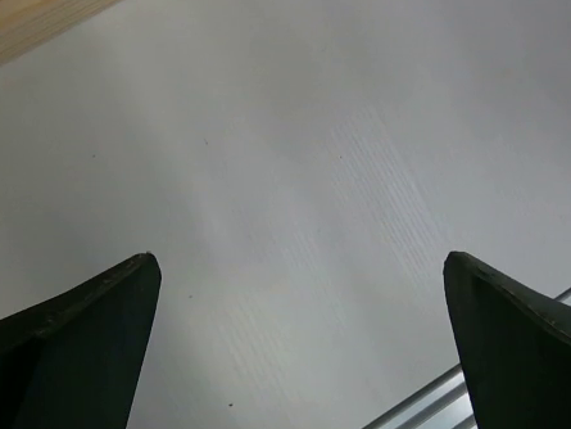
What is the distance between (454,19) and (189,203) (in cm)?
29.0

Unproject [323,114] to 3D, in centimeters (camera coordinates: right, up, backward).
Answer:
(3.3, 8.4, -42.3)

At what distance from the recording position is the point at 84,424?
102 millimetres

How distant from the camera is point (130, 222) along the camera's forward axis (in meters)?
0.39

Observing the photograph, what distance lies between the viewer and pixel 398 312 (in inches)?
17.05

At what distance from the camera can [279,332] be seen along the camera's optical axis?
413 millimetres

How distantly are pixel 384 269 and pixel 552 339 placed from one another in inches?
13.81

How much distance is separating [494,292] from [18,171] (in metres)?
0.37

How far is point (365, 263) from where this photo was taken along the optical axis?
1.404ft

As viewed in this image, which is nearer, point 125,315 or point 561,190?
point 125,315

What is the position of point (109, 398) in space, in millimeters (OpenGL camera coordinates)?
(-40, -41, -114)

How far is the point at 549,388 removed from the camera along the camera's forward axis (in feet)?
0.28

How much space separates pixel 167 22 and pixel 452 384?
1.285 ft

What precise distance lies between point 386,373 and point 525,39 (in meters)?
0.34

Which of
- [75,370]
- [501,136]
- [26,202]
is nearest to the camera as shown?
[75,370]

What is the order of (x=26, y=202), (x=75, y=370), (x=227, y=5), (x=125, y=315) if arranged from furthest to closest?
(x=227, y=5) > (x=26, y=202) > (x=125, y=315) > (x=75, y=370)

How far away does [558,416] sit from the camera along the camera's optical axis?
83 millimetres

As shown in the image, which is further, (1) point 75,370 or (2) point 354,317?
(2) point 354,317

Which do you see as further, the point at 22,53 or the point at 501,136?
the point at 501,136

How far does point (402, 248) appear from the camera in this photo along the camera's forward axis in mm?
435

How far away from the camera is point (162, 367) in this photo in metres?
0.39

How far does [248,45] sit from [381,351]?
0.28 metres

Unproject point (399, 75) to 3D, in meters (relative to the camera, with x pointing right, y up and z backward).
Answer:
(0.101, 0.123, -0.437)
